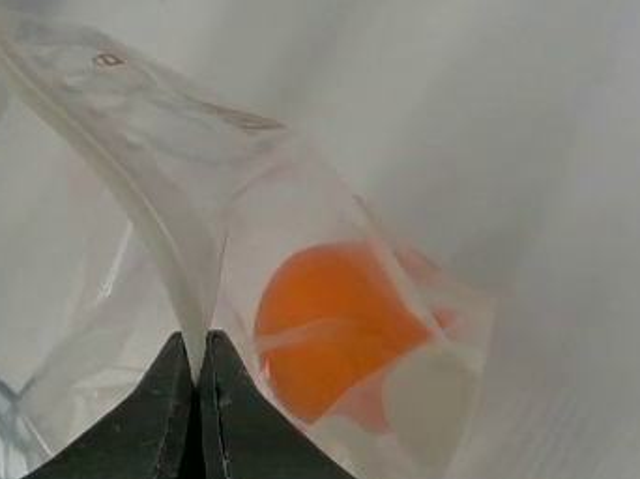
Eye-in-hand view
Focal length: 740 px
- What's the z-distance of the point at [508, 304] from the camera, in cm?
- Maybe 37.0 centimetres.
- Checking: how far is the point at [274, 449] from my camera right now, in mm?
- Its depth is about 88 millimetres.
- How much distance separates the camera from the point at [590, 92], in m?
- It's 0.386 metres away.
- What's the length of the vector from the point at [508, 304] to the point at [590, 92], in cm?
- About 11.4 centimetres.
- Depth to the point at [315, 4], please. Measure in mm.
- Close to 450 millimetres.
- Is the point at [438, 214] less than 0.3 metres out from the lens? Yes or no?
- no
